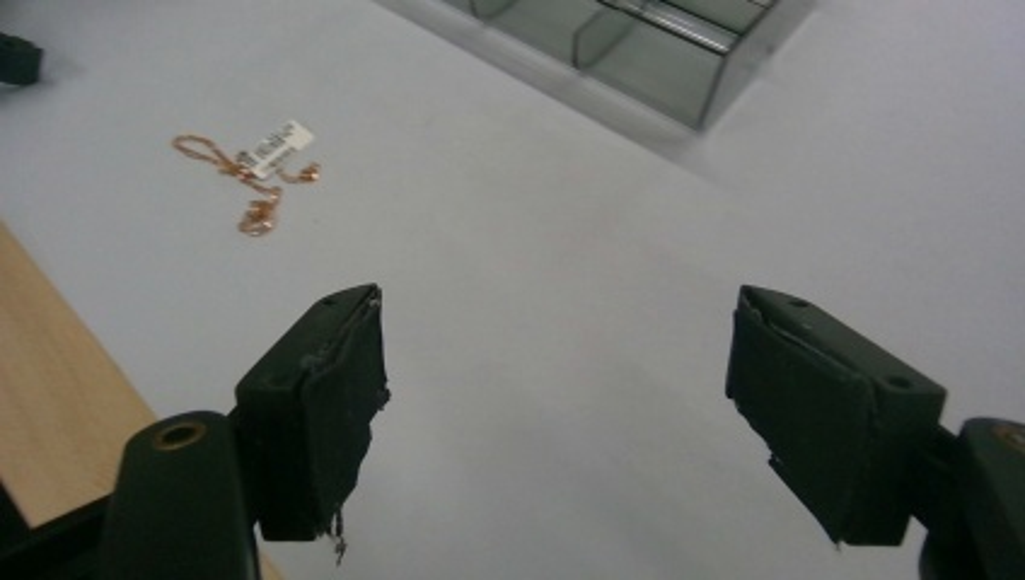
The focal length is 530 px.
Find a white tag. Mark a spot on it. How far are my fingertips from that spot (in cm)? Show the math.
Where the fingertips would meet: pixel (553, 320), depth ≈ 11.2 cm
White tag: pixel (286, 141), depth ≈ 23.0 cm
Forward = object depth − fingertip depth = 23.0 − 11.2 = 11.8 cm
Right of the fingertips ≈ -10.8 cm
Down from the fingertips ≈ -7.2 cm
Distance = √(forward² + right² + down²) = √(11.8² + (-10.8)² + (-7.2)²) = 17.5 cm
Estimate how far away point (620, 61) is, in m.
0.240
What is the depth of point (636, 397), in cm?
17.7
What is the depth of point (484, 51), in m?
0.252
